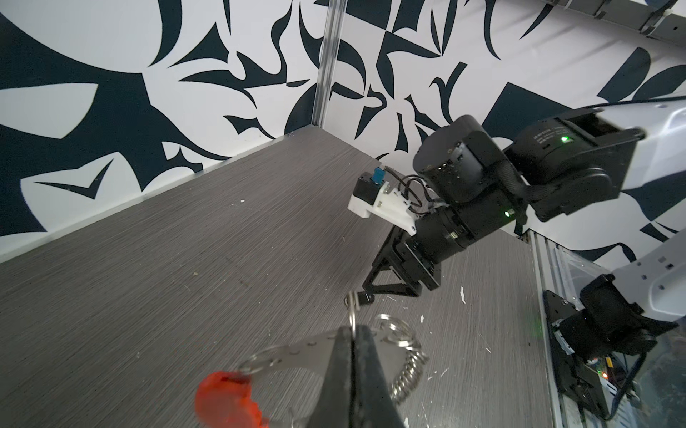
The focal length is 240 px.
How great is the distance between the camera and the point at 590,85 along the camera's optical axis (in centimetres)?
50.2

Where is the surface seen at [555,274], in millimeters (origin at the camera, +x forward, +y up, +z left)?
(575, -159, -488)

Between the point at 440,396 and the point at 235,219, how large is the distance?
41.6 cm

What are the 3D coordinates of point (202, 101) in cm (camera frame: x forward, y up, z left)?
(46.7, 18.9, 29.3)

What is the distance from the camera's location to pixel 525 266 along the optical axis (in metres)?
0.568

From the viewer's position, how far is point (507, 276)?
528 millimetres

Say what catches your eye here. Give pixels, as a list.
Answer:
- keyring (352, 314)

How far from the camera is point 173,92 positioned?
41.6cm

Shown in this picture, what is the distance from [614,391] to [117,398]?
2.292 feet

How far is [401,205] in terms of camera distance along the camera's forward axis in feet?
0.986

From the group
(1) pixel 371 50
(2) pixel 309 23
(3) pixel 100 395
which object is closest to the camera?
(3) pixel 100 395

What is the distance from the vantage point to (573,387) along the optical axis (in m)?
0.378

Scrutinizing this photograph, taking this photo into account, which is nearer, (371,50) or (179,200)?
(179,200)

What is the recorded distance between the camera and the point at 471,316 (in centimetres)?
42.9

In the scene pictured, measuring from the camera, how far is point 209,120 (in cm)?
49.9

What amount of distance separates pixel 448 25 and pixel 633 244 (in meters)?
0.682

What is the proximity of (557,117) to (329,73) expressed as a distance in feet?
2.096

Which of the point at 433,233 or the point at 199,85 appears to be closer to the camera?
the point at 433,233
